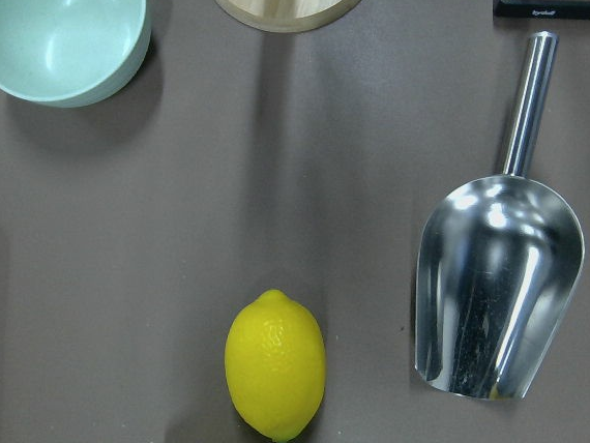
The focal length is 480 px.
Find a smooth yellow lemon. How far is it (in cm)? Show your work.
Pixel: (274, 346)
Edge pixels: (275, 290), (275, 441)
Apparent size = 441 − 290 = 151 px
Actual size ≈ 9.1 cm
Depth = focal length × actual size ÷ apparent size = 480 × 9.1 ÷ 151 = 28.9 cm
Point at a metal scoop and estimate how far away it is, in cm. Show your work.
Pixel: (502, 253)
Edge pixels: (450, 194), (583, 243)
Apparent size = √((583 − 450)² + (243 − 194)²) = 142 px
Actual size ≈ 8.4 cm
Depth = focal length × actual size ÷ apparent size = 480 × 8.4 ÷ 142 = 28.4 cm
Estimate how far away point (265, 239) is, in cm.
35.8
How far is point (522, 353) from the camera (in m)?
0.30
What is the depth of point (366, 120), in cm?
36.3
